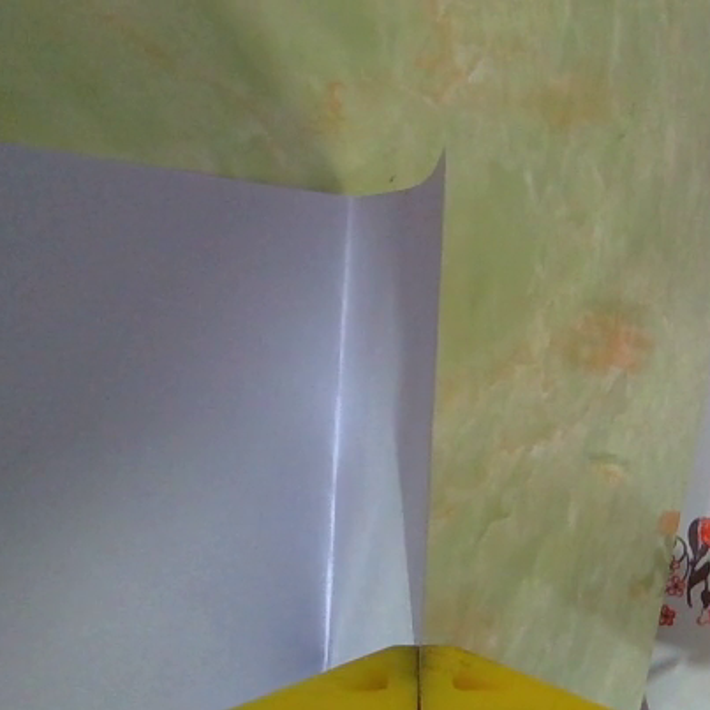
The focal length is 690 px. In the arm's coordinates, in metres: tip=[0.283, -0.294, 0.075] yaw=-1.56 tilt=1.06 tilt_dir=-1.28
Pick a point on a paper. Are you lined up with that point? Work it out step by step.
Paper: pixel (140, 386)
Going straight down, the gripper lands at: (129, 537)
Gap right in the image ≈ 0.004 m
Gap up in the image ≈ 0.027 m
Image right, in the arm's axes = (cos(yaw), sin(yaw)) = (cos(-1.56), sin(-1.56)) = (0.011, -1.000)
Image up, in the arm's axes = (-sin(yaw), cos(yaw)) = (1.000, 0.011)
Move = gap right × image right + gap up × image up = 0.004 × (0.011, -1.000) + 0.027 × (1.000, 0.011) = (0.027, -0.004) m
Target = tip + move = (0.283, -0.294) + (0.027, -0.004) = (0.310, -0.298) m
Distance to move = √(0.027² + (-0.004)²) = 0.027 m
Lined up (within 0.02 m)? 0.027 ≥ 0.02, so no
